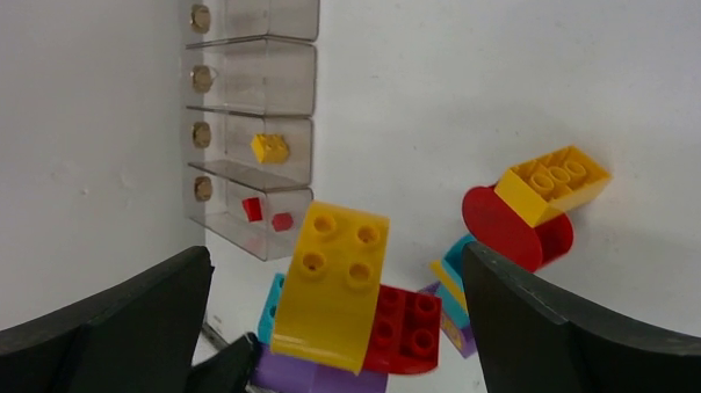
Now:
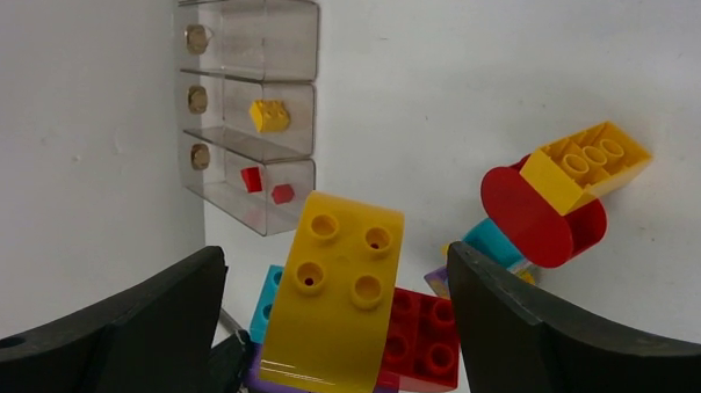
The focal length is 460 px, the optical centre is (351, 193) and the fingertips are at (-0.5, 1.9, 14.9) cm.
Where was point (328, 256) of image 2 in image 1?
[327, 248]
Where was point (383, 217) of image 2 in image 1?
[371, 219]
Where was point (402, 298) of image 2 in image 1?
[389, 293]
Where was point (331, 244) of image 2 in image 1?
[329, 239]
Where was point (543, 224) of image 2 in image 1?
[516, 236]
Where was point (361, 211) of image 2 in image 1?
[353, 214]
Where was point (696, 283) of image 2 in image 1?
[655, 287]
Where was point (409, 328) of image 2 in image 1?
[395, 316]
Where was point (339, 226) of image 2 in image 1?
[336, 225]
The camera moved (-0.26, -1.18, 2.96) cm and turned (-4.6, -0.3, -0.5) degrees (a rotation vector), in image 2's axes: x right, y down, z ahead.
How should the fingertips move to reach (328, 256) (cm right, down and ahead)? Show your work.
Same point in image 1: (327, 248)
Lens distortion: small
Without the rotation = (327, 248) rotated by (4.6, 0.3, 0.5) degrees = (329, 211)
Shift in y = 211 - 256 = -45 px
Pixels from centre = 211 - 193 = 18 px
Depth = (focal length * move down - pixels from centre * move ahead) / shift = (460 * (-1.18) - 18 * 2.96) / (-45) = (-542.8 - 53.28) / (-45) = -596.08 / (-45) = 13.2 cm
Right of the camera = (x - centre x) * depth / focal length = (328 - 351) * 13.2 / 460 = -0.7 cm
Down from the camera = (y - centre y) * depth / focal length = (256 - 193) * 13.2 / 460 = 1.8 cm
Offset = (right, down, depth) - fingertips = (-0.7, 1.8, 13.2) - (-0.5, 1.9, 14.9) = (-0.2, -0.1, -1.7) cm
Between the fingers? maybe
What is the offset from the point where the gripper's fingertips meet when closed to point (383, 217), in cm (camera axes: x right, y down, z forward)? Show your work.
Same point in image 1: (371, 219)
Lens distortion: small
Without the rotation = (371, 219) rotated by (4.6, 0.3, 0.5) degrees = (373, 182)
Shift in y = 182 - 217 = -35 px
Pixels from centre = 182 - 193 = -11 px
Depth = (focal length * move down - pixels from centre * move ahead) / shift = (460 * (-1.18) - (-11) * 2.96) / (-35) = (-542.8 - (-32.56)) / (-35) = -510.24 / (-35) = 14.6 cm
Right of the camera = (x - centre x) * depth / focal length = (383 - 351) * 14.6 / 460 = 1.0 cm
Down from the camera = (y - centre y) * depth / focal length = (217 - 193) * 14.6 / 460 = 0.8 cm
Offset = (right, down, depth) - fingertips = (1.0, 0.8, 14.6) - (-0.5, 1.9, 14.9) = (1.5, -1.1, -0.3) cm
Between the fingers? maybe
